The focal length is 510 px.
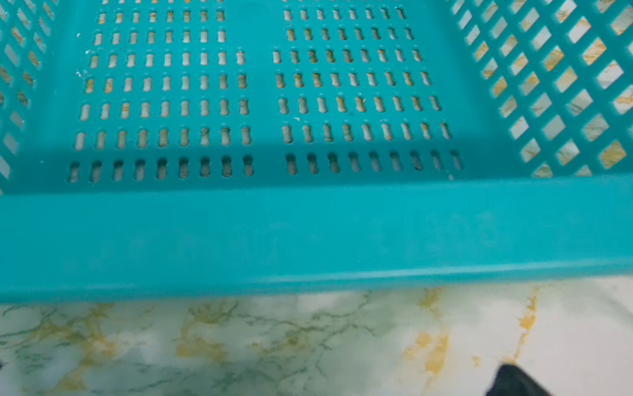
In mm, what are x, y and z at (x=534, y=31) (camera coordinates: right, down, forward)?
(89, -67, 221)

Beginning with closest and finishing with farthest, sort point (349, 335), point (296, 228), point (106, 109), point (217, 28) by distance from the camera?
point (296, 228) < point (349, 335) < point (106, 109) < point (217, 28)

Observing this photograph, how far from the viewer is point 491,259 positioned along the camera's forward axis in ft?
0.309

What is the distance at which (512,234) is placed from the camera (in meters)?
0.097

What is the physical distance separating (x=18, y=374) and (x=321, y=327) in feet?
0.332

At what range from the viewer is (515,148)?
0.230m

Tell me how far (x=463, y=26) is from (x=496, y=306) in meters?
0.142

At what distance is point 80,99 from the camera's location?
0.217 metres

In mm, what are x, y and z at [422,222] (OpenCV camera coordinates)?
(18, 3, 95)

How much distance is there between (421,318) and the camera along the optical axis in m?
0.196

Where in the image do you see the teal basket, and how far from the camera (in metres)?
[190,244], 0.084 metres

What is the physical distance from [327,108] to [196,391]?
12.6 cm

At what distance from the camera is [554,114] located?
21.4 cm

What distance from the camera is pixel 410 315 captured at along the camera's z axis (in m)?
0.196

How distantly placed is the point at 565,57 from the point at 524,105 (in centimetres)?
2.4

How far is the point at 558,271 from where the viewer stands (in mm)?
98

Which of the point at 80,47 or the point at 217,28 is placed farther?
the point at 217,28

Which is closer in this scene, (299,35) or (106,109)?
(106,109)
